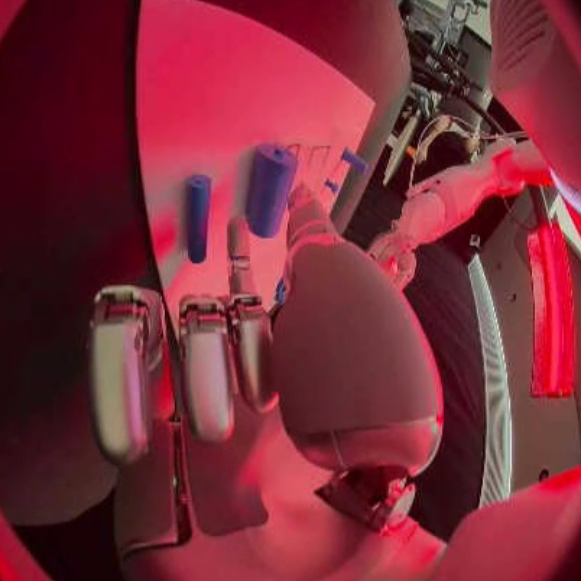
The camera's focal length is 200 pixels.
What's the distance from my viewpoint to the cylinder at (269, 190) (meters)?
0.137 m
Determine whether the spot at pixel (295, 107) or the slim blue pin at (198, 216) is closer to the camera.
the slim blue pin at (198, 216)
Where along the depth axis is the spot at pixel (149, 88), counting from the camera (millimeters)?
52 mm
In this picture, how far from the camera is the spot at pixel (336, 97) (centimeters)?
17.4 cm
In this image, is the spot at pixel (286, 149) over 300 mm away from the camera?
no
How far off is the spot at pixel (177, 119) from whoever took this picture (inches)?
2.8 in
